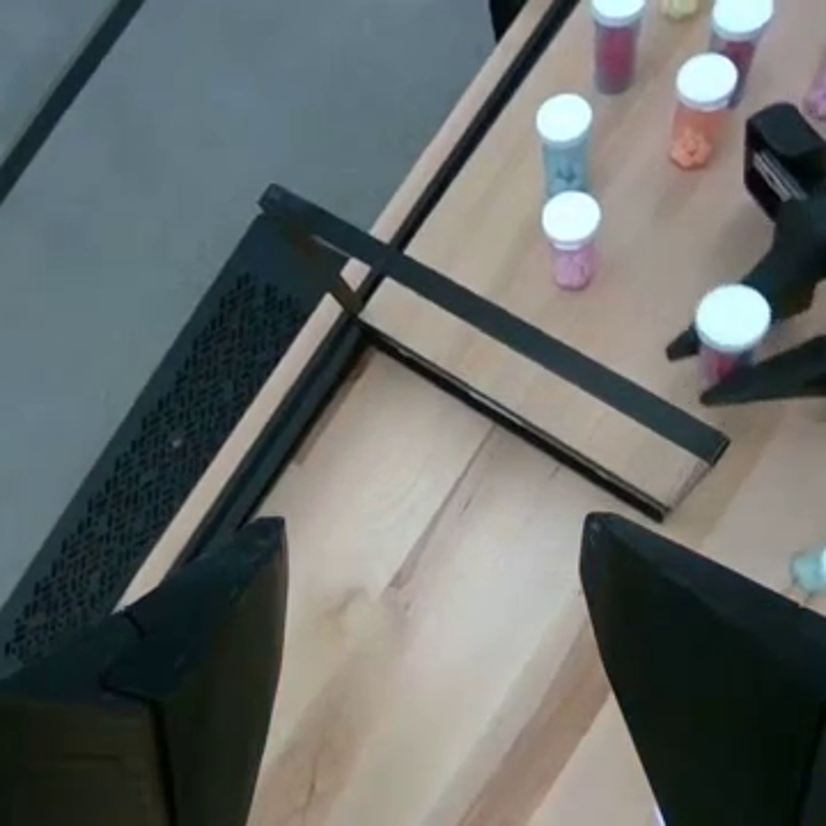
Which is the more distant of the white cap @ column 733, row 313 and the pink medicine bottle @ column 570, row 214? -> the pink medicine bottle
